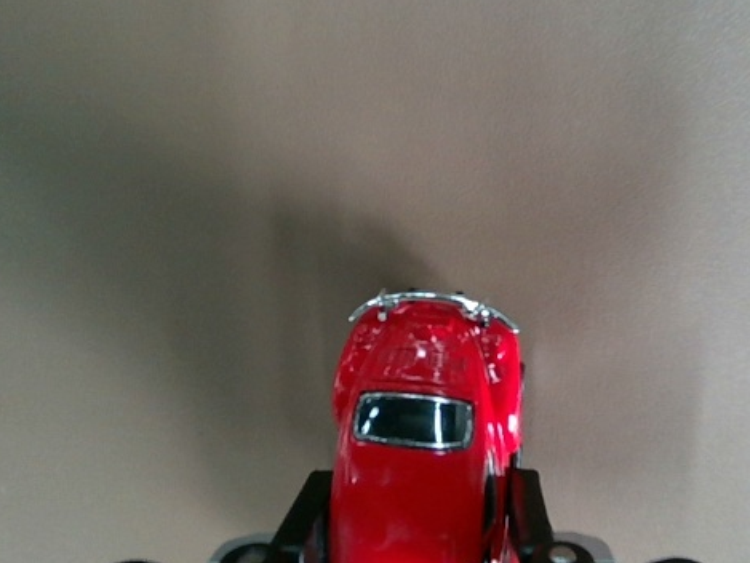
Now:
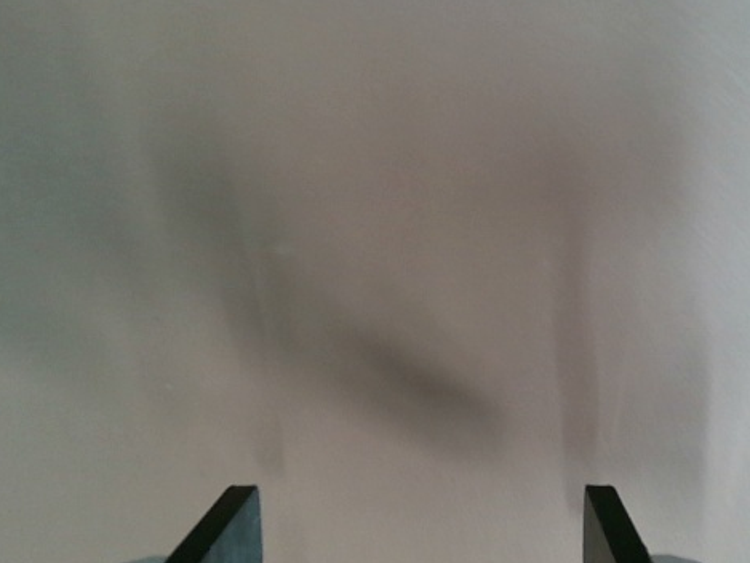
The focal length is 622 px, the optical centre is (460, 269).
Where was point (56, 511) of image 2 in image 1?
out of view
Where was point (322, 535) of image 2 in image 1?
out of view
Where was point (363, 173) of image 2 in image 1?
out of view
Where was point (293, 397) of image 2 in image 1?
out of view
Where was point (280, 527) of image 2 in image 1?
out of view
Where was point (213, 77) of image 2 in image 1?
out of view
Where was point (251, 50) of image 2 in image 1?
out of view
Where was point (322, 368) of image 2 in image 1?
out of view
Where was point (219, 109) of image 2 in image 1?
out of view
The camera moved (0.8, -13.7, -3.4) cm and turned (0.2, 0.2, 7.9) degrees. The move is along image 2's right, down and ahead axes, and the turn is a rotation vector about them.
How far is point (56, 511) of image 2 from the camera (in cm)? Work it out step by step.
Match in image 1: out of view, so can't triangulate
Estimated depth ≈ 18.9 cm
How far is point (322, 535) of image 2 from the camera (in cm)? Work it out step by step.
Match in image 1: out of view, so can't triangulate
Estimated depth ≈ 17.4 cm
